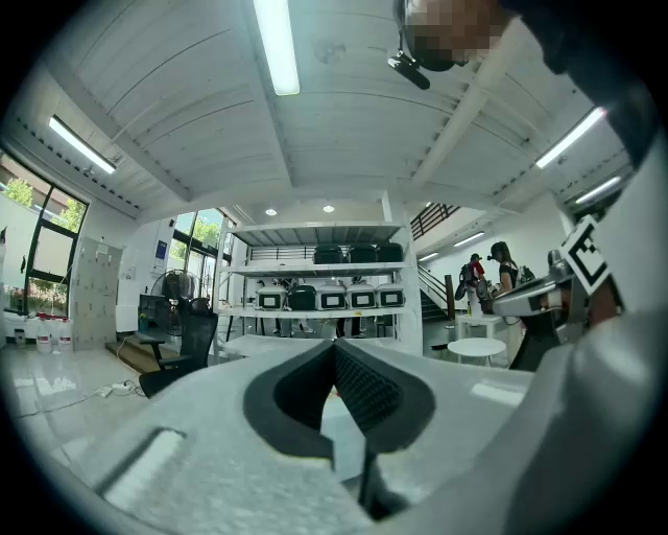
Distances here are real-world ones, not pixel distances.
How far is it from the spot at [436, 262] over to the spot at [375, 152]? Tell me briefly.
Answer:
Just about 5.33m.
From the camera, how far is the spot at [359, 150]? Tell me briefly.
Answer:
Close to 1.73m.
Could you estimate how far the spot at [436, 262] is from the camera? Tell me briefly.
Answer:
The depth is 5.45m.
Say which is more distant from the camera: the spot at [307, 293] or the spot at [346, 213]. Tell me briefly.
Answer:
The spot at [346, 213] is further away.
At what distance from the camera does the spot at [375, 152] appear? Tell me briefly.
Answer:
The depth is 1.74m.
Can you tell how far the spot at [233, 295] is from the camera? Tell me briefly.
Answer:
About 5.57m from the camera.
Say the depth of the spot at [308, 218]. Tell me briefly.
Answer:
It's about 6.24m away.
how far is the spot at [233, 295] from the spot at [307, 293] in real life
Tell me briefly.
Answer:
Roughly 5.51m in a straight line.
